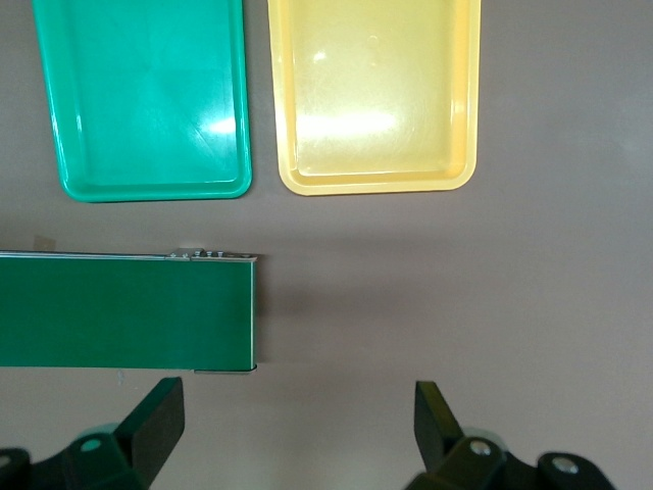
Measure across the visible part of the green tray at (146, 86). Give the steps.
Physical size ≈ 24.9 cm
Edges: (49, 101), (246, 95)
Size in the image = √((246 − 49)² + (101 − 95)²) = 197 px
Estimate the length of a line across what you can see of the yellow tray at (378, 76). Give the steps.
Physical size ≈ 26.5 cm
Edges: (274, 97), (476, 97)
Size in the image = 476 − 274 = 202 px
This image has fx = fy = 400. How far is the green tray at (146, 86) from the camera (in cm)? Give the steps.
Distance = focal length × physical size ÷ size in the image = 400 × 24.9 ÷ 197 = 50.6 cm
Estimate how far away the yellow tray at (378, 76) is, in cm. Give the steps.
Distance = focal length × physical size ÷ size in the image = 400 × 26.5 ÷ 202 = 52.5 cm
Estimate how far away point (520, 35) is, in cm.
52.2
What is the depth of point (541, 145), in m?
0.551
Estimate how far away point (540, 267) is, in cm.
58.4
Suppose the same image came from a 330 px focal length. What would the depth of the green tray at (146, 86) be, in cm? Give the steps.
Distance = focal length × physical size ÷ size in the image = 330 × 24.9 ÷ 197 = 41.7 cm
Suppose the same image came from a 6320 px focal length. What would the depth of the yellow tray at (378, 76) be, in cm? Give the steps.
Distance = focal length × physical size ÷ size in the image = 6320 × 26.5 ÷ 202 = 829.1 cm
